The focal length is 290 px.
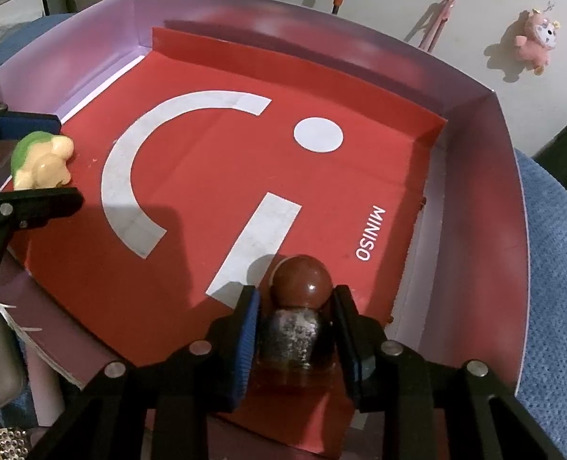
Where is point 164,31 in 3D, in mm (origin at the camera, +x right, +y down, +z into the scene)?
(-105, -171, 193)

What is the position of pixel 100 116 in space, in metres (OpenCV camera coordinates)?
(-0.139, -0.084, 0.176)

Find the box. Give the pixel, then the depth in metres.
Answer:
(502, 224), 0.100 metres

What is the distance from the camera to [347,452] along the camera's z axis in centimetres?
9.9

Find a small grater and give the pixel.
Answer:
(7, 448)

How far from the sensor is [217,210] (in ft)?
0.497

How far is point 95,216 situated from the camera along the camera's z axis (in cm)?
13.9

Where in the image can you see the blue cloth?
(554, 271)

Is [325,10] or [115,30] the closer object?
[115,30]

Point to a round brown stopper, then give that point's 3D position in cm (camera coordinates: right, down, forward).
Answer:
[300, 282], at (0.7, 2.0, 11.0)

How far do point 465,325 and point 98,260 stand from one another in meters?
0.175

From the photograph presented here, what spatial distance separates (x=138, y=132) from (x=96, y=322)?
0.124 m

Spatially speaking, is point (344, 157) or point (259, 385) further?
point (344, 157)

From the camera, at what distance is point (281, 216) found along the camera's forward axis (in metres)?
0.153

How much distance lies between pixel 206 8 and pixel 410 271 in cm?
23.7

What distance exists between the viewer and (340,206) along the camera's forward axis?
0.159 meters

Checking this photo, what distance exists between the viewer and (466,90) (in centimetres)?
14.9

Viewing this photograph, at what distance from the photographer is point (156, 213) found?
14.6 centimetres

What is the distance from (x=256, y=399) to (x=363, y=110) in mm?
189

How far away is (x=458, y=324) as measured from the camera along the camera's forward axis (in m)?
0.105

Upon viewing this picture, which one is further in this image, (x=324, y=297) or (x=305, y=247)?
(x=305, y=247)
